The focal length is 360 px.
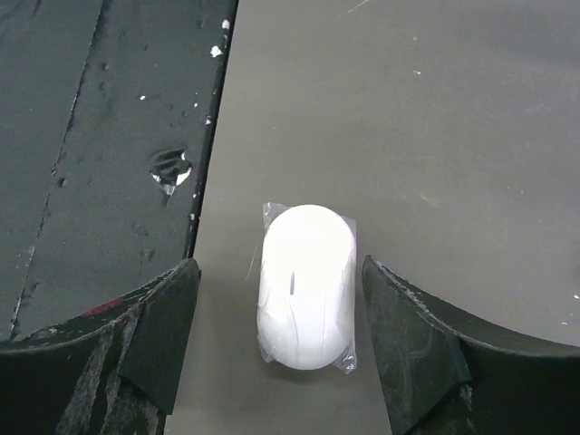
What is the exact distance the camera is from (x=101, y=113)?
0.164 m

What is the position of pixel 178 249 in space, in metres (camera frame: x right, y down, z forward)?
(-0.049, 0.013, 0.158)

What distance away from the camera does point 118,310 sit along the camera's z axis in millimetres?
91

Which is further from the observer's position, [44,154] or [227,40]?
[227,40]

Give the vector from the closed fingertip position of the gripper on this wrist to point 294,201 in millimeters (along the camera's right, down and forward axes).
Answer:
(6, -29, 22)

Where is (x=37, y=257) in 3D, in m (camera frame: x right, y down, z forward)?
(-0.105, 0.016, 0.146)

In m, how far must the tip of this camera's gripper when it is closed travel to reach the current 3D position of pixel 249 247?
0.022

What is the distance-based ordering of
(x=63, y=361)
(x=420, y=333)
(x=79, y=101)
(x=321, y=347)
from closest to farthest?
(x=63, y=361)
(x=420, y=333)
(x=321, y=347)
(x=79, y=101)

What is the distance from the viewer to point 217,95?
0.578 ft

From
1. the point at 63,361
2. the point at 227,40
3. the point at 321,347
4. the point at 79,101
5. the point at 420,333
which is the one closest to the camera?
the point at 63,361

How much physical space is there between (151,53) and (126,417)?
0.161m

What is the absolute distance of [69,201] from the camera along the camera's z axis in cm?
15.3

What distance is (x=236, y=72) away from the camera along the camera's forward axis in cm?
18.1

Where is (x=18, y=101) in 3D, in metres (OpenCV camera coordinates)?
(-0.123, -0.054, 0.159)

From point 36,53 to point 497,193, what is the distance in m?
0.237

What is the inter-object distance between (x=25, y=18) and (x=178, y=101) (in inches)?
3.18

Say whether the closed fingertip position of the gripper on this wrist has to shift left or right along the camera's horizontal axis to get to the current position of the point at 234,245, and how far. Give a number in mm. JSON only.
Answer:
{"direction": "left", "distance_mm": 22}

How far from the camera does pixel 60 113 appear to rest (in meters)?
0.160

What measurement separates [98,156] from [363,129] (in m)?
0.128

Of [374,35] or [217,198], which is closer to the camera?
[217,198]

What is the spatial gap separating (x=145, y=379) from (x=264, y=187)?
100mm

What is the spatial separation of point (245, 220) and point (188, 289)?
0.147ft

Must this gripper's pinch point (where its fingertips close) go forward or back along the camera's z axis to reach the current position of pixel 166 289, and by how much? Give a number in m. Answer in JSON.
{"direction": "back", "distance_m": 0.040}

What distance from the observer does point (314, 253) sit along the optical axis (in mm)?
142

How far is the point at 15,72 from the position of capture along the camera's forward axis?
0.529 feet

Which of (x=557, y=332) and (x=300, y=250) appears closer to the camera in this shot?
(x=300, y=250)

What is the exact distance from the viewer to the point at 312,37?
0.190 metres
